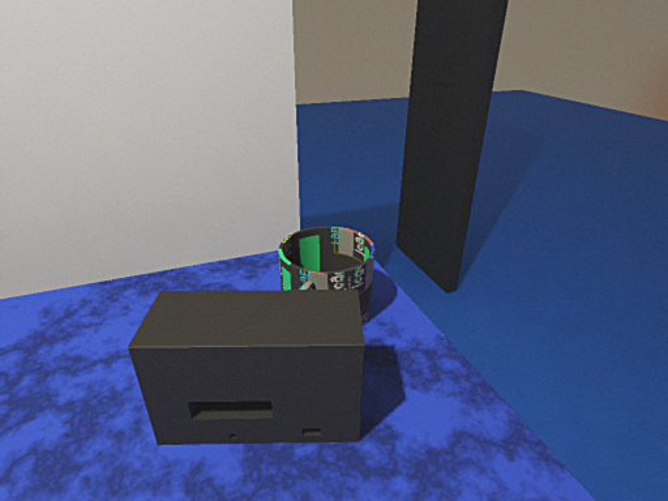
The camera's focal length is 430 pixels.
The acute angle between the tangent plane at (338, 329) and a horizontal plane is 0 deg.
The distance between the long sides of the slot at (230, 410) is 0.6 inches.
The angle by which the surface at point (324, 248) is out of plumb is 0 deg.
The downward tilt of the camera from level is 29 deg.
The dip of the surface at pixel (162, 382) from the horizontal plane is 90 deg.
